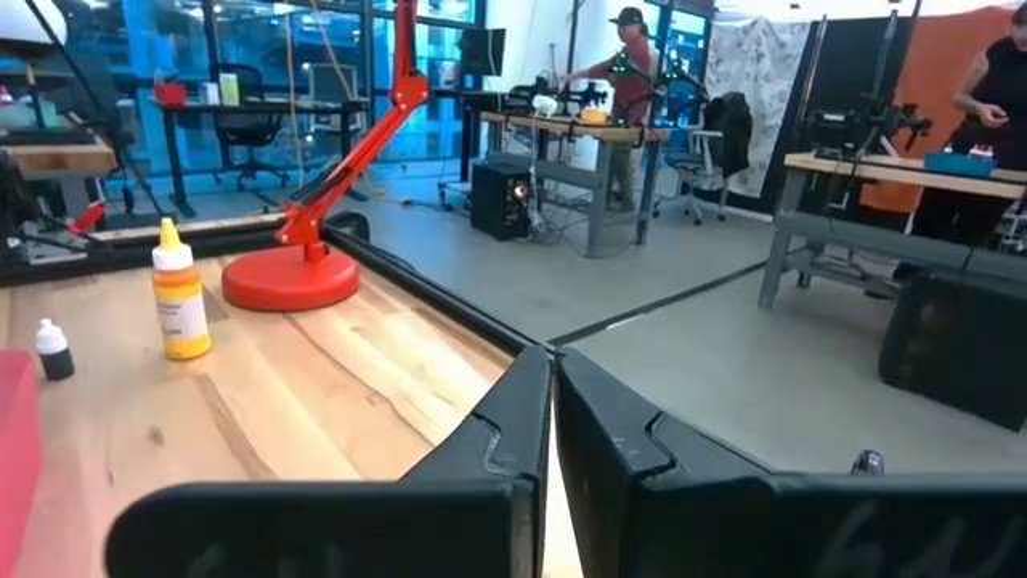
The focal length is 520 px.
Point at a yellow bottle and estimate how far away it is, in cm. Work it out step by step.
Pixel: (177, 275)
Endpoints: (167, 218), (189, 358)
Apparent size = sqrt((189 - 167)^2 + (358 - 218)^2) = 142 px
True size: about 11.9 cm
Distance = focal length * true size / apparent size = 520 * 11.9 / 142 = 43.6 cm
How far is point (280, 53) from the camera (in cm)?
355.9
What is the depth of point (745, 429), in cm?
165.7
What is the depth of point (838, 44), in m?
2.969
